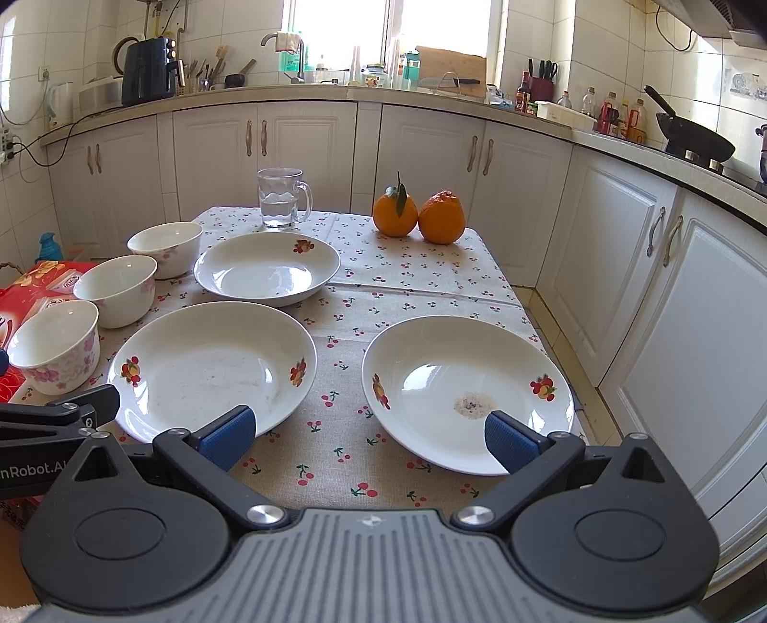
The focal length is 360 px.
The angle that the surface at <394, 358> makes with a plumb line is 50 degrees.
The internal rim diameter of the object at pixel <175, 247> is 4.0 inches.
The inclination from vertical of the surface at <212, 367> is 89 degrees.
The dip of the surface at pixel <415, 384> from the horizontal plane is 3 degrees.
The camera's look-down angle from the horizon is 32 degrees.
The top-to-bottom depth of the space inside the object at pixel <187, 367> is 1.0 inches.
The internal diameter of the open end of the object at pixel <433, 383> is 6.4 inches.
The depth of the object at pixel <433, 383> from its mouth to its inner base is 1.0 inches.
